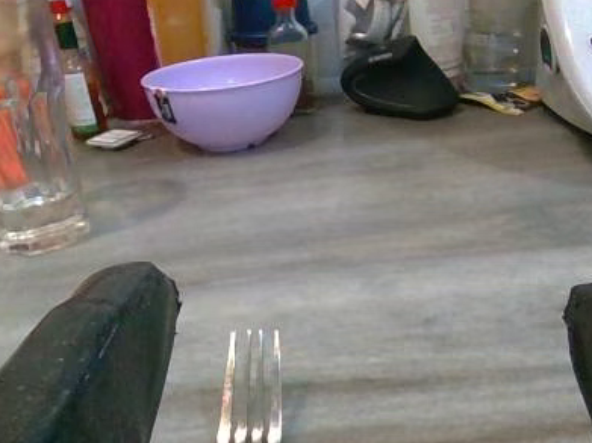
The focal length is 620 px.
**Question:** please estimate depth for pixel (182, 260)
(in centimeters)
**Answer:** 35.5 cm

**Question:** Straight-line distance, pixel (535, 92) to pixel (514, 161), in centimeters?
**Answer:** 17.9 cm

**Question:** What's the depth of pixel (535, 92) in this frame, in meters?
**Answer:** 0.590 m

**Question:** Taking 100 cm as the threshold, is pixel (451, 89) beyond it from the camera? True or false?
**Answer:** False

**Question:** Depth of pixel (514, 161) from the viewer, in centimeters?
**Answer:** 44.5 cm

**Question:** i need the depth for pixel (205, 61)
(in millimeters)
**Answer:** 590 mm

